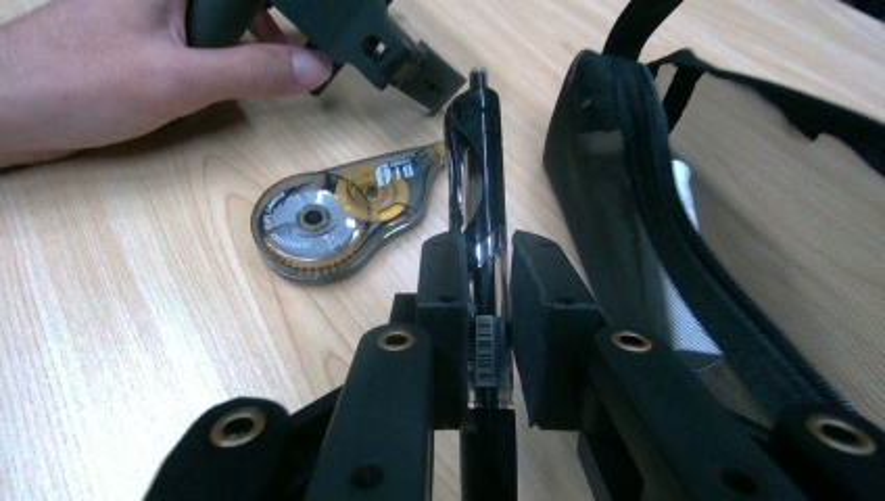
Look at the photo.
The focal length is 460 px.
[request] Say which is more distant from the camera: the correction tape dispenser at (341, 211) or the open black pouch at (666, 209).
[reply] That would be the correction tape dispenser.
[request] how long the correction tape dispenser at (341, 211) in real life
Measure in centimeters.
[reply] Probably 7.1cm.
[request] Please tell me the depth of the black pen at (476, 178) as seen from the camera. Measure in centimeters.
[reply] I'd estimate 11.7cm.
